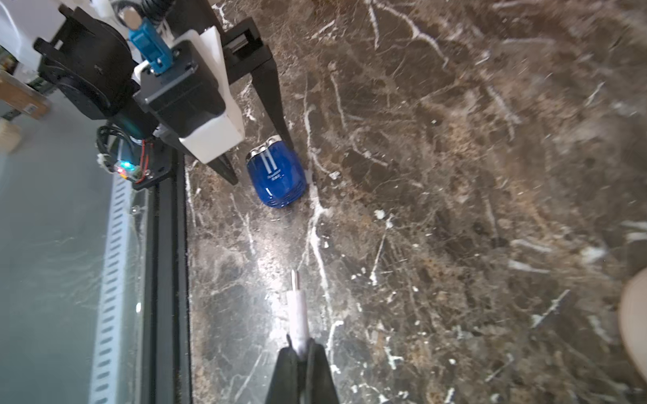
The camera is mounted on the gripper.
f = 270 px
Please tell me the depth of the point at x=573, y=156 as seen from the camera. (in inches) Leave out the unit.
9.2

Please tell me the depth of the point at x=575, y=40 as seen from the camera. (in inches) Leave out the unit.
10.7

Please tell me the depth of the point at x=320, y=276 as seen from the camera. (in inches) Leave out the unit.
9.8

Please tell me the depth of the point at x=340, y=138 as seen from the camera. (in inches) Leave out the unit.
11.9

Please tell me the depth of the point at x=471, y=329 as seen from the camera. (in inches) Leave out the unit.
8.0

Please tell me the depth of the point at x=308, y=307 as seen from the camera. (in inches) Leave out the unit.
9.4

